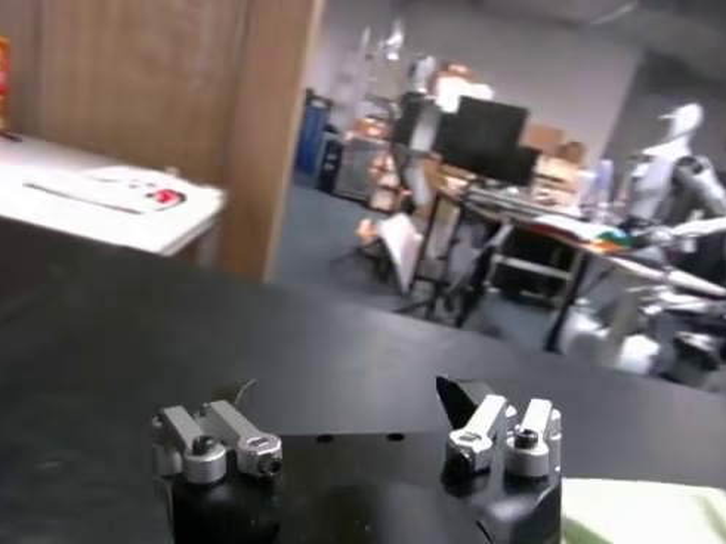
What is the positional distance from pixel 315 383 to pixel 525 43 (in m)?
7.461

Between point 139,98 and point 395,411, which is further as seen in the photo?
point 139,98

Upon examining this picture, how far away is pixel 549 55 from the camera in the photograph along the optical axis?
6780mm

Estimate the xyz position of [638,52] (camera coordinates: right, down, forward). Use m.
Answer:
(3.597, -2.878, 6.582)

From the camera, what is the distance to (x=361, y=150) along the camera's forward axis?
635.9 cm

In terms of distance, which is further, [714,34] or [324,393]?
[714,34]

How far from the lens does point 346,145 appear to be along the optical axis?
6.442m

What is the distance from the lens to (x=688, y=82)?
6.577m

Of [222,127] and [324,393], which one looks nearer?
[324,393]

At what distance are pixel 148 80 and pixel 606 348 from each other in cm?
174.9

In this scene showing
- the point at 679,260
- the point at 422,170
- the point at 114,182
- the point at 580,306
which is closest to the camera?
the point at 114,182

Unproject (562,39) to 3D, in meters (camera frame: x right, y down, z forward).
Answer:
(2.670, -3.125, 6.681)

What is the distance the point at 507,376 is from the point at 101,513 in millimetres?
430

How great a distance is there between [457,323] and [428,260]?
1173 millimetres

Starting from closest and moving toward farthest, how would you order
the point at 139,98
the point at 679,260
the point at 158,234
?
1. the point at 158,234
2. the point at 139,98
3. the point at 679,260

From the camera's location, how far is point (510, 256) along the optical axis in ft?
13.591

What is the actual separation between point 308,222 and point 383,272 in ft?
4.044

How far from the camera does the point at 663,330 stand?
3.217 meters

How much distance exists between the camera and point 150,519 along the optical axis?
0.250 meters

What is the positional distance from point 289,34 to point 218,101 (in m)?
0.426

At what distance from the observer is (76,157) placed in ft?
3.381

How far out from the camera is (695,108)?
257.5cm

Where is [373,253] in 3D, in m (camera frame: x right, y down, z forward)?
(0.074, -0.145, 3.864)
